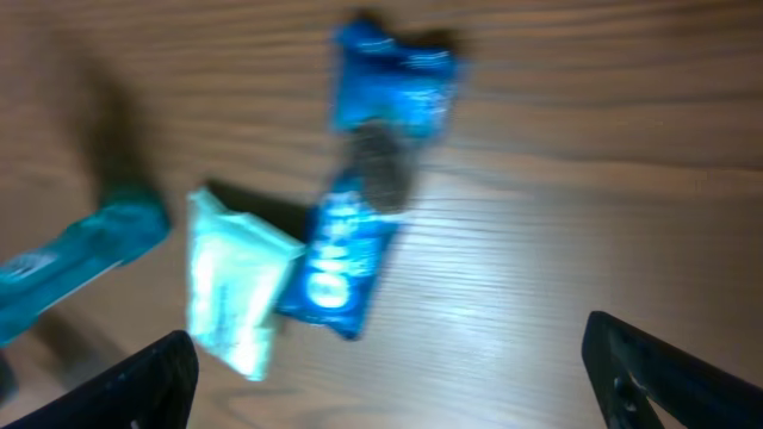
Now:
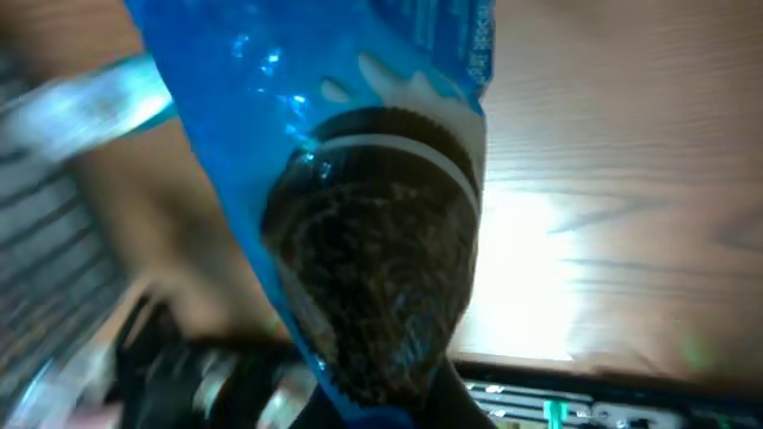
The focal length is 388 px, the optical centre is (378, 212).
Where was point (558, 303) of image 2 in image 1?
out of view
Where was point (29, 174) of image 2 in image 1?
out of view
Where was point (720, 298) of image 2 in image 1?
out of view
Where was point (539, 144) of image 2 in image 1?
[424, 366]
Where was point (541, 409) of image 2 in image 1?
out of view
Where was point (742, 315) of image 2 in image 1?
out of view
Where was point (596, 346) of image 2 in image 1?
out of view
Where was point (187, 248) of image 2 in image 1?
[75, 376]
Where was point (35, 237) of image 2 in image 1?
out of view
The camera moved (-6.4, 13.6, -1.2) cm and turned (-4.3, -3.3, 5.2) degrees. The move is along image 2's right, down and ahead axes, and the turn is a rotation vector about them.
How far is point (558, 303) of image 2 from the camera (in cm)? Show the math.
In image 1: out of view, so can't triangulate
Depth ≈ 35.6 cm
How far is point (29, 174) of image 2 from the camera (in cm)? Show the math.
In image 1: out of view, so can't triangulate
Depth ≈ 39.0 cm
